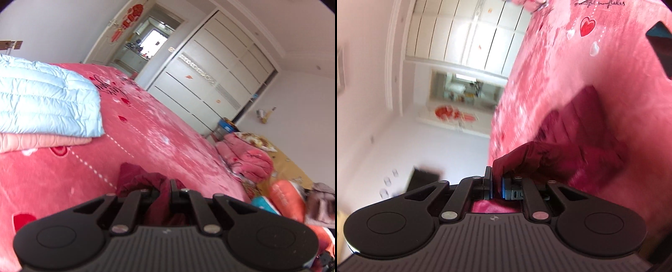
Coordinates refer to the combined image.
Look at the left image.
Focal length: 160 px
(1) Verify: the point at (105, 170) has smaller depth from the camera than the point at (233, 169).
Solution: Yes
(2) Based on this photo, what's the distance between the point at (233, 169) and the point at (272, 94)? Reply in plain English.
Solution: The actual distance between the point at (233, 169) and the point at (272, 94) is close to 1.68m.
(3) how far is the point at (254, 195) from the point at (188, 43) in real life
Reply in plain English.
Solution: The straight-line distance between the point at (188, 43) and the point at (254, 195) is 2.22m.
